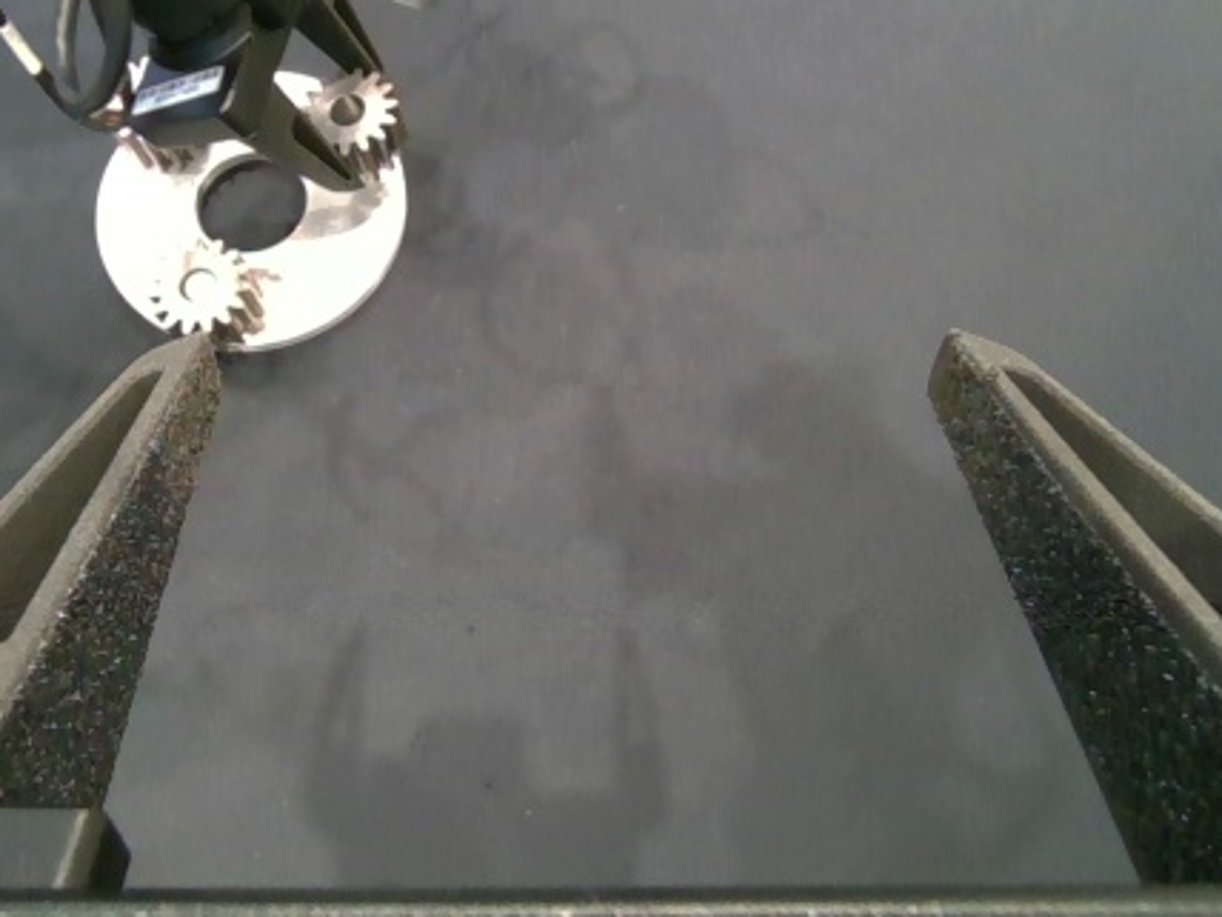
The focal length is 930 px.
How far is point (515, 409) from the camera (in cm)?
39.2
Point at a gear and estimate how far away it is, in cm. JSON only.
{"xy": [352, 112], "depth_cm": 39.1}
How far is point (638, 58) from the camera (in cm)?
44.3
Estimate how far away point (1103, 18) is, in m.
0.449
